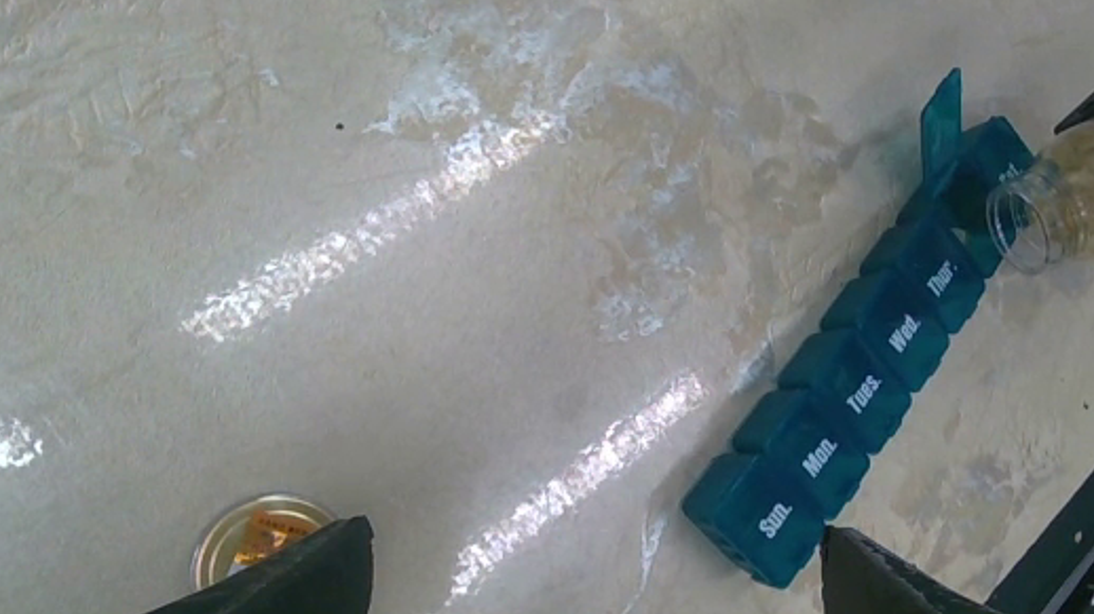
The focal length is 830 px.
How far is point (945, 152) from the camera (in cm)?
29.2
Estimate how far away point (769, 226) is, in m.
0.293
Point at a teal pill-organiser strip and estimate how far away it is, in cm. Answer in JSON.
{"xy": [767, 496], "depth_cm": 26.1}
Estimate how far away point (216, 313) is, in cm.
21.4
